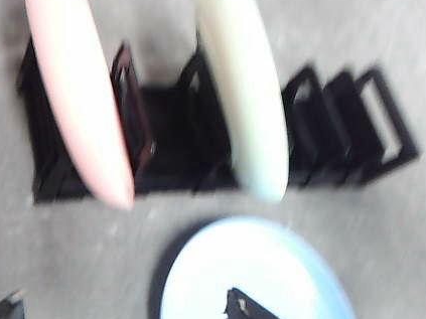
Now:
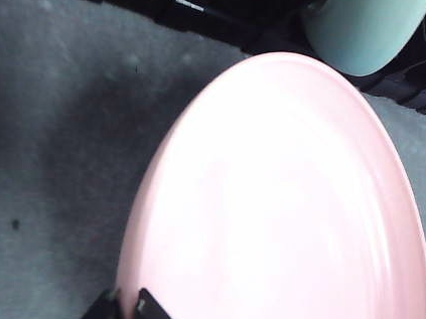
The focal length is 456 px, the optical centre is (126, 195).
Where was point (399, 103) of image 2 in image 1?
[336, 188]
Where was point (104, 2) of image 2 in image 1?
[84, 198]
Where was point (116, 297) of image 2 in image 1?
on the gripper
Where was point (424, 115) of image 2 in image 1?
[364, 189]
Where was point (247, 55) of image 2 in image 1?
[197, 197]
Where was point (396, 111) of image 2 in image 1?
[336, 195]
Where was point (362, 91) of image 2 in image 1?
[300, 190]
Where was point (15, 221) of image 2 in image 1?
out of view
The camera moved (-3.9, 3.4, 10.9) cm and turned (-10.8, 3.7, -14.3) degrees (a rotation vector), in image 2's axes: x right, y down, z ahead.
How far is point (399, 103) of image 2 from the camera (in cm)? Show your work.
Match in image 1: (336, 188)
Lens distortion: small
Without the rotation = (336, 188) rotated by (10.8, -3.7, 14.3) degrees = (309, 151)
Shift in x = 309 - 399 = -90 px
Pixels from centre = 309 - 126 = 183 px
Depth = (focal length * move right - pixels from centre * move ahead) / shift = (456 * (-3.9) - 183 * 10.9) / (-90) = (-1778.4 - 1994.7) / (-90) = -3773.1 / (-90) = 41.9 cm
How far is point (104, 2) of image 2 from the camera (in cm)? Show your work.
Match in image 1: (84, 198)
Lens distortion: small
Without the rotation = (84, 198) rotated by (10.8, -3.7, 14.3) degrees = (65, 97)
Shift in y = 97 - 2 = 95 px
Pixels from centre = 97 - 195 = -98 px
Depth = (focal length * move down - pixels from centre * move ahead) / shift = (456 * 3.4 - (-98) * 10.9) / 95 = (1550.4 - (-1068.2)) / 95 = 2618.6 / 95 = 27.6 cm
